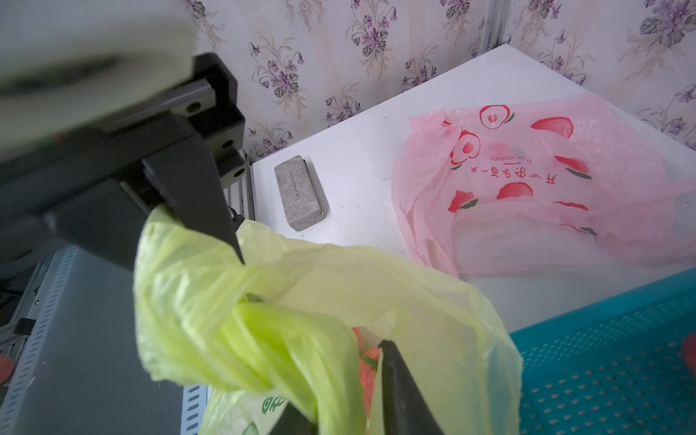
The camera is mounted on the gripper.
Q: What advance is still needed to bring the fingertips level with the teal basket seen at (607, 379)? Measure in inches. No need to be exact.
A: About 4in
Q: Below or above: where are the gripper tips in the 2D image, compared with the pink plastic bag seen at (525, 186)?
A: Below
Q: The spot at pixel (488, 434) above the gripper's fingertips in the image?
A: No
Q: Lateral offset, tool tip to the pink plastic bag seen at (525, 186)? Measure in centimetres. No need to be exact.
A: 28cm to the right
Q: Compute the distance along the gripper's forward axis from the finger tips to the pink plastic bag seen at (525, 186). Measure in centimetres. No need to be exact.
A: About 32cm
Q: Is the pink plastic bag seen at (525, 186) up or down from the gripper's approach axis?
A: Down
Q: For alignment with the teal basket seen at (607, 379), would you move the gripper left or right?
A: Right
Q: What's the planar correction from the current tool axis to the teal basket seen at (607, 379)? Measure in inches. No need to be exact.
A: 11in to the right, 7in down
